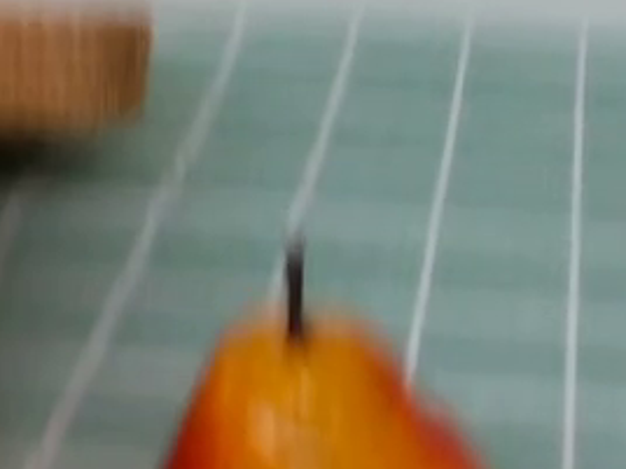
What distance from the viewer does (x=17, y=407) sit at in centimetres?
40.9

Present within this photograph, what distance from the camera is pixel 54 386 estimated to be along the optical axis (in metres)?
0.42

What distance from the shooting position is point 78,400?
16.22 inches

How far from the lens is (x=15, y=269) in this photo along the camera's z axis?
1.497 ft

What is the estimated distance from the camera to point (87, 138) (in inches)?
20.22

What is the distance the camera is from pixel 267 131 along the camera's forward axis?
20.46 inches

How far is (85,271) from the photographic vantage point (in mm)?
456
